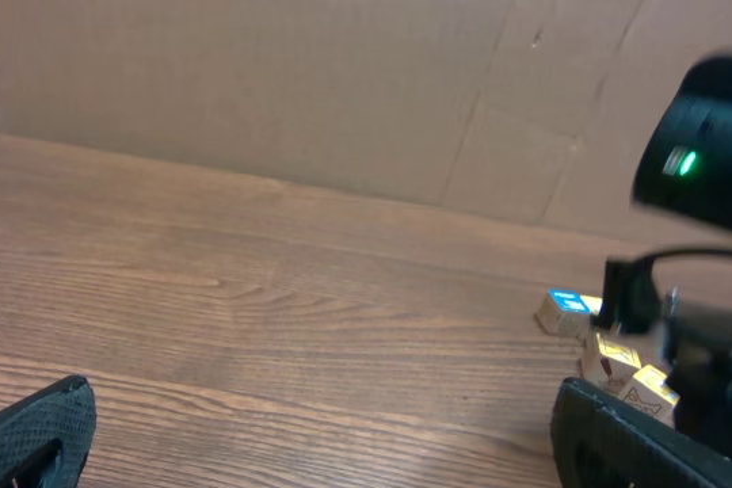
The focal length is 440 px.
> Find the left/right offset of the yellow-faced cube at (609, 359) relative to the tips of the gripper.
9.1 in right
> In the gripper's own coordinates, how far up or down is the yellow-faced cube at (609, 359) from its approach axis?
6.3 in down
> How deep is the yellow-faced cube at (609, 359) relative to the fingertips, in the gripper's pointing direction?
7.9 in
